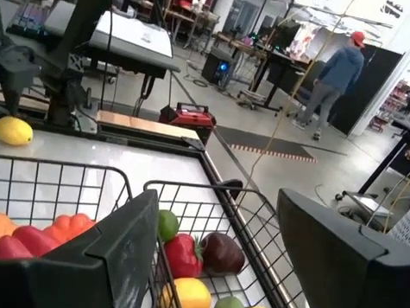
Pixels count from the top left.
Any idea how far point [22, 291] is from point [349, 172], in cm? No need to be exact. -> 480 cm
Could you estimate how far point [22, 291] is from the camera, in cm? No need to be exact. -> 4 cm
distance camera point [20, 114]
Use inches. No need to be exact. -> 25 in
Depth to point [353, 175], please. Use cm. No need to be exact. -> 431 cm
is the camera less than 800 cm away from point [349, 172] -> yep
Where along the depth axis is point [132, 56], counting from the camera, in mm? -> 1033 mm
